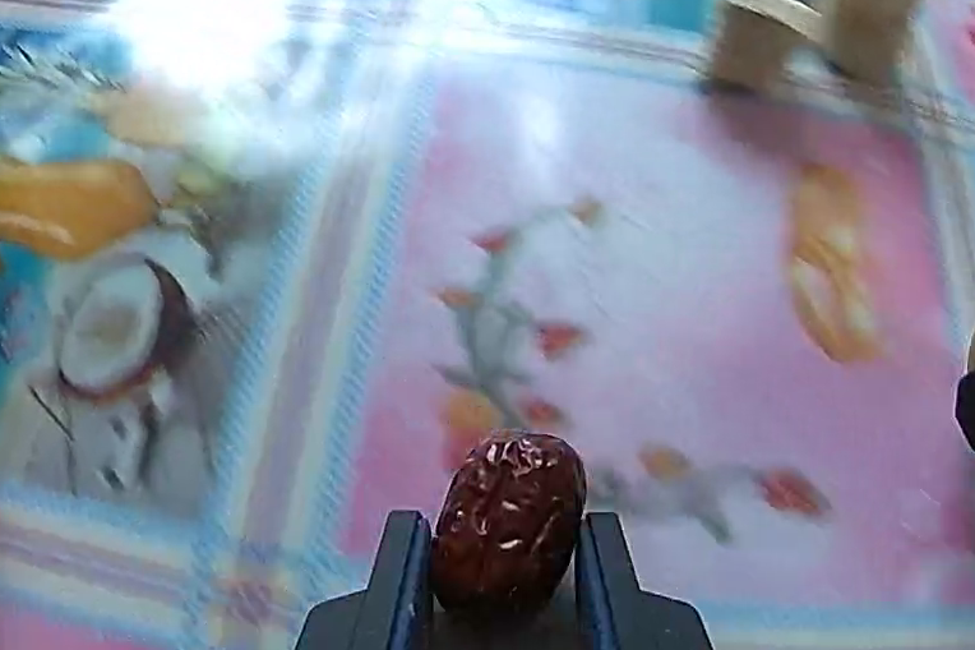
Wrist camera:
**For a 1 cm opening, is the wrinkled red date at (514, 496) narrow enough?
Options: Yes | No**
No

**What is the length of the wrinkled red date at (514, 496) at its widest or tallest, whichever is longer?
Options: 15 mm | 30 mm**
30 mm

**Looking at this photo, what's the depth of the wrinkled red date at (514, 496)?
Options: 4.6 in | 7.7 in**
4.6 in

